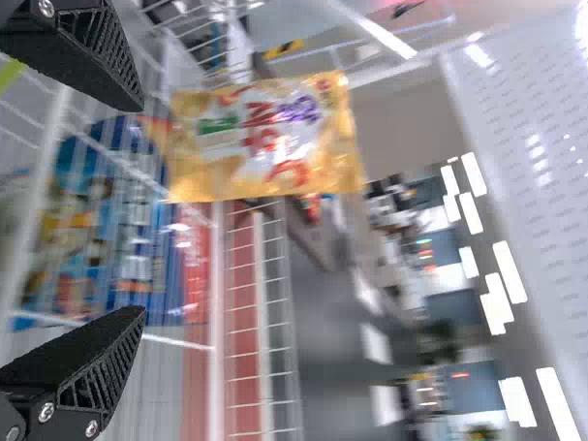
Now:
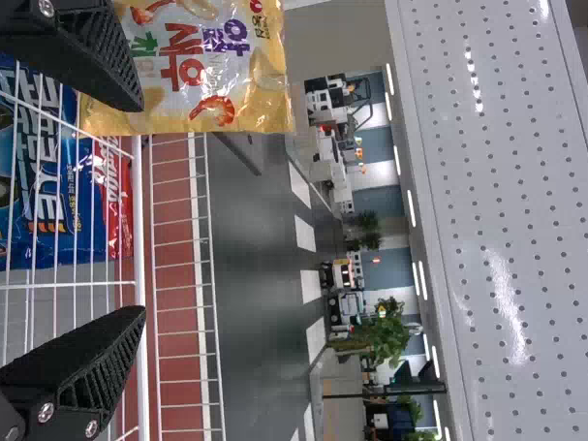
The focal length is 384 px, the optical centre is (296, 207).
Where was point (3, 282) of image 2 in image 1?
hidden
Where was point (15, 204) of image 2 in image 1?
[108, 264]
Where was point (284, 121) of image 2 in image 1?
[355, 183]
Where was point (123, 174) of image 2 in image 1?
[203, 242]
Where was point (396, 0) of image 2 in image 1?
[453, 66]
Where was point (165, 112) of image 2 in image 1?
[243, 177]
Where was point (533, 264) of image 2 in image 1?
out of view
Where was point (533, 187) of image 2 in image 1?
out of view
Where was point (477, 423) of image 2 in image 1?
out of view
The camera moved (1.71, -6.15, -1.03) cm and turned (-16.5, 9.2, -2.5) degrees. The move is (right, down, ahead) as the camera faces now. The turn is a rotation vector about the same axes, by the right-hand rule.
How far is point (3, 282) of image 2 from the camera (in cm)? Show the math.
Same point in image 1: hidden, so can't triangulate
Estimated depth: about 40.1 cm
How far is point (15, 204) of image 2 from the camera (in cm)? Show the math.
Same point in image 1: (108, 264)
Lens distortion: small
Without the rotation = (108, 264) rotated by (16.5, -9.2, 2.5) degrees = (23, 142)
Shift in y = 142 - 204 = -62 px
Pixels from centre = 142 - 207 = -65 px
Depth = (focal length * move down - pixels from centre * move ahead) / shift = (384 * (-6.15) - (-65) * (-1.03)) / (-62) = (-2361.6 - 66.95) / (-62) = -2428.55 / (-62) = 39.2 cm
